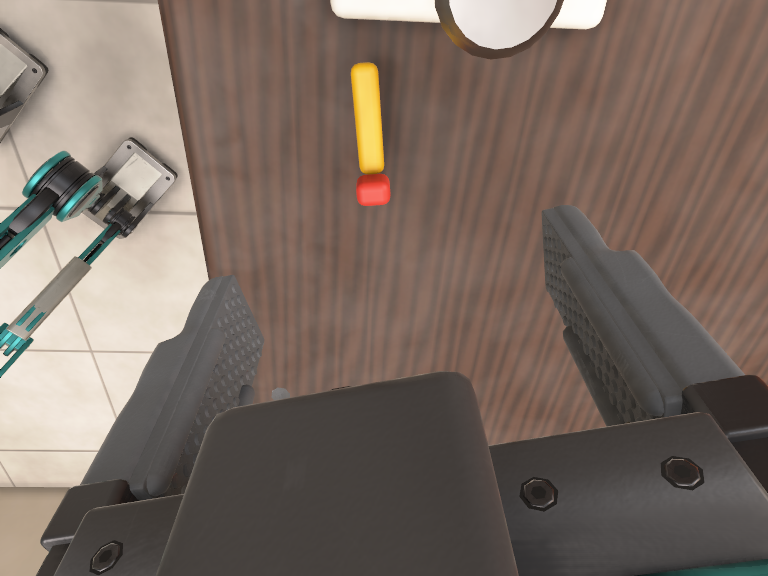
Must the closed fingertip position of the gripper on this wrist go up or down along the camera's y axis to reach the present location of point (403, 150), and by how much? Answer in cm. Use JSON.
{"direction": "up", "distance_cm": 6.9}

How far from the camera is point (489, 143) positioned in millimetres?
258

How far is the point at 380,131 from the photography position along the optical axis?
0.752ft

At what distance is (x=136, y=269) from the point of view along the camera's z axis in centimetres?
115.4

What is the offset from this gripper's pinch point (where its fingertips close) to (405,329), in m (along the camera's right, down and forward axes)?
(0.011, 0.030, 0.167)

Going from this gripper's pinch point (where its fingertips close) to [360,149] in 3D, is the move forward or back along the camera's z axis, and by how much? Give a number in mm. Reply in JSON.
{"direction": "forward", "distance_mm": 75}

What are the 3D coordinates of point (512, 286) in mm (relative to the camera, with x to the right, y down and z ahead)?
(79, -1, 308)

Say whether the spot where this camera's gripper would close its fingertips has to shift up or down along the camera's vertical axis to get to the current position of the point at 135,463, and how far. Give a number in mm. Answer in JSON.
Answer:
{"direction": "down", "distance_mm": 37}

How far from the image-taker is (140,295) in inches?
47.03

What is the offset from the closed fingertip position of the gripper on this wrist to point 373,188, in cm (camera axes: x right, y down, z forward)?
(-0.7, -4.3, 7.2)

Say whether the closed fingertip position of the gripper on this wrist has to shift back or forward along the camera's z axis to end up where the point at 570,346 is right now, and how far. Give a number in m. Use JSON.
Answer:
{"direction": "back", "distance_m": 0.027}

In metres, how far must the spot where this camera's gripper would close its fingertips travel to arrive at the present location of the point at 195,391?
0.069

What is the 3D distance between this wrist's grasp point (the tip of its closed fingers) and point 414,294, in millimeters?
153

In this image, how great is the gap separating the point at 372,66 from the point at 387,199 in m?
0.058

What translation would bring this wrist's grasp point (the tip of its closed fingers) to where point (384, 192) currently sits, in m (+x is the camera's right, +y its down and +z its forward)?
(-0.002, -0.042, 0.073)

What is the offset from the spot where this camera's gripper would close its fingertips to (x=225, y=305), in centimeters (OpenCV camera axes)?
(-4.9, 0.8, -1.3)

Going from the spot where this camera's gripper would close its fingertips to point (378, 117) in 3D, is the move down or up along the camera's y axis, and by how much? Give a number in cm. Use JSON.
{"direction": "up", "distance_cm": 7.4}

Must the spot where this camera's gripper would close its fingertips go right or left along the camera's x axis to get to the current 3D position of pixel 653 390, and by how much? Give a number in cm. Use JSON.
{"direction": "right", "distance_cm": 4.4}
